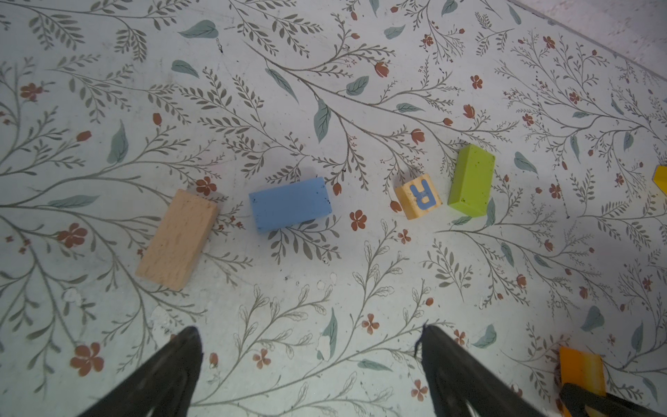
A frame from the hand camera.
[INFO] viewer distance to the point at (375, 195): 213mm
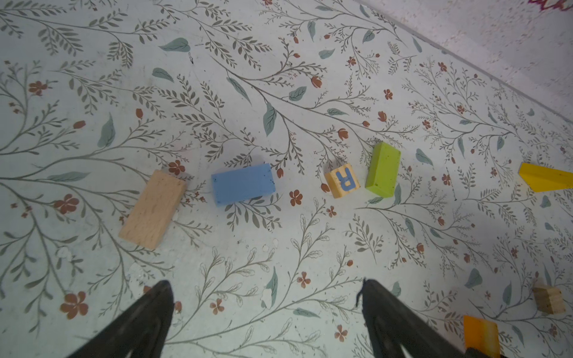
[INFO] viewer distance to the point at (118, 63): 209mm
